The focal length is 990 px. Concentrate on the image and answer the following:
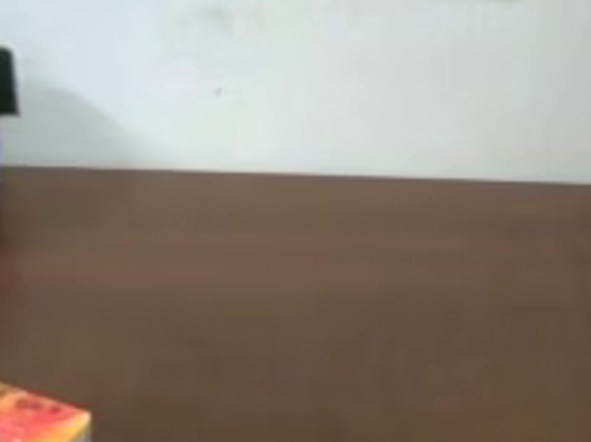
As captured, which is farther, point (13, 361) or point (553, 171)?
point (553, 171)

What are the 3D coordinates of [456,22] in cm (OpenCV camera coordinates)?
(9.7, -11.8, 59.8)

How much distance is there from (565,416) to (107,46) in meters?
0.363

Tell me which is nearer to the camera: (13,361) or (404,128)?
(13,361)

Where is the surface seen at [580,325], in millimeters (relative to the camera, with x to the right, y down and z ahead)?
(138, 51, 472)

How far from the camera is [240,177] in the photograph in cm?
63.0

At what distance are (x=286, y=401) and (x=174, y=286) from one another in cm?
11.6

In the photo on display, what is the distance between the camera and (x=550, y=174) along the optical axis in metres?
0.636

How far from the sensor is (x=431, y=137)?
630 millimetres

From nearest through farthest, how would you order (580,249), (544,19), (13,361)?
1. (13,361)
2. (580,249)
3. (544,19)

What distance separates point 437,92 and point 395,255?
5.19 inches

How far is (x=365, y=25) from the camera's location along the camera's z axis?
602mm

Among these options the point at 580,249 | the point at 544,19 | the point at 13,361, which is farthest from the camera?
the point at 544,19

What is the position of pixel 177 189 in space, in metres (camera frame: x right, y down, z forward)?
(-0.073, -0.019, 0.614)

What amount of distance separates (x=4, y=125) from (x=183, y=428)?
320mm

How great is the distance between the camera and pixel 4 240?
54.7 cm

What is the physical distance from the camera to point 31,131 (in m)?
0.643

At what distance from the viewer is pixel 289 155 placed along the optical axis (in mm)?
642

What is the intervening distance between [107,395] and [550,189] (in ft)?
1.076

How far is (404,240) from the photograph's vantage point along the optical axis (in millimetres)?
552

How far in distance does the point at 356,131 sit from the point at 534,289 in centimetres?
17.7

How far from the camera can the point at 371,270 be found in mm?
522
